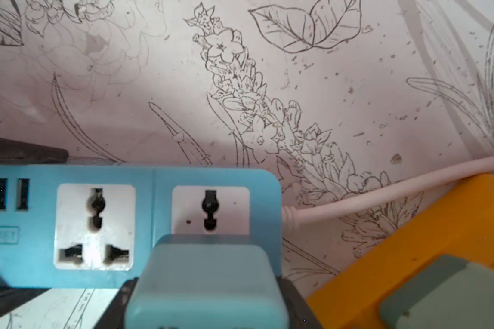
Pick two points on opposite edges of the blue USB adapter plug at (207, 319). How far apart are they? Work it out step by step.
Actual size ~ 3.9 cm
Edge pixels: (124, 319), (288, 320)
Size in the image = sqrt((288 - 124)**2 + (320 - 319)**2) = 164 px
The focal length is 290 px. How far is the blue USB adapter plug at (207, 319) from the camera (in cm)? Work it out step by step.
Depth = focal length * actual size / size in the image = 290 * 3.9 / 164 = 6.9 cm
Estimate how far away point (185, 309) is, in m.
0.067
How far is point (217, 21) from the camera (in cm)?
16.8
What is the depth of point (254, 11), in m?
0.169
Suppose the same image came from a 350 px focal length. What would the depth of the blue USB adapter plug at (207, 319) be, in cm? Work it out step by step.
Depth = focal length * actual size / size in the image = 350 * 3.9 / 164 = 8.3 cm
